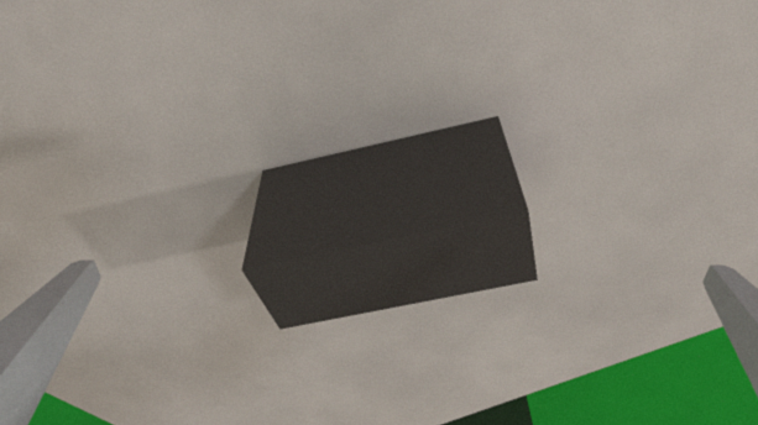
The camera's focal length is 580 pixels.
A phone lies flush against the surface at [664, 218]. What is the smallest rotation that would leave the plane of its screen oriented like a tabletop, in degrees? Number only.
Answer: 0
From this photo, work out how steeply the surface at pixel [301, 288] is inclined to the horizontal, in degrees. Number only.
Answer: 0
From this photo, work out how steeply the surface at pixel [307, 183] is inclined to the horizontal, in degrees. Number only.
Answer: 90
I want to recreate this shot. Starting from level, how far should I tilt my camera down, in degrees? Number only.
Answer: 48
